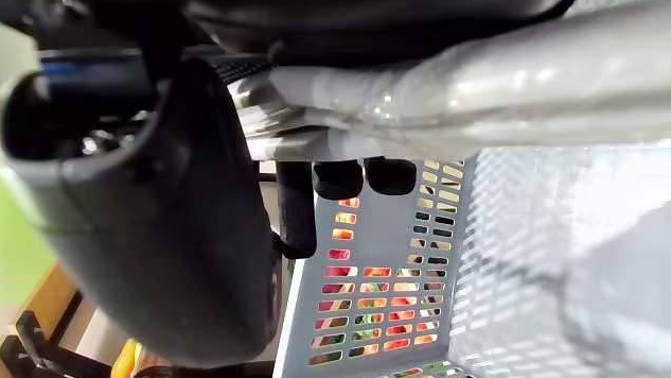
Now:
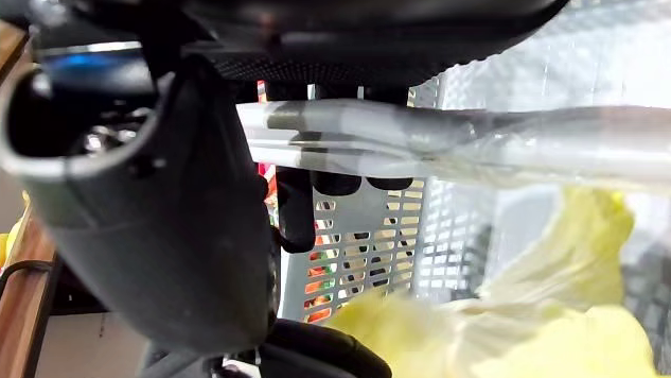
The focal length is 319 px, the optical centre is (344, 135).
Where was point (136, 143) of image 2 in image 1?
on the gripper
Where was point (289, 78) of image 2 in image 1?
moved
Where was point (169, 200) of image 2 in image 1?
on the gripper
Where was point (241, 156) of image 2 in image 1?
on the gripper
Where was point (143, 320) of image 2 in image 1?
on the gripper
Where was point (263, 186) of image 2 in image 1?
on the gripper
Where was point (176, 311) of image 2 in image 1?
on the gripper
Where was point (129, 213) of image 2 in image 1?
on the gripper
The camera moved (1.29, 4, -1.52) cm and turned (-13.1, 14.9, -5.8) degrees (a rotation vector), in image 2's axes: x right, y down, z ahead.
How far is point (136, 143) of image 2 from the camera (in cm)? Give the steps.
Match in image 1: it moves with the camera, so can't triangulate
Depth ≈ 4.5 cm
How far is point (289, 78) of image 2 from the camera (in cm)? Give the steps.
Match in image 1: it moved, so can't triangulate
Depth ≈ 7.2 cm
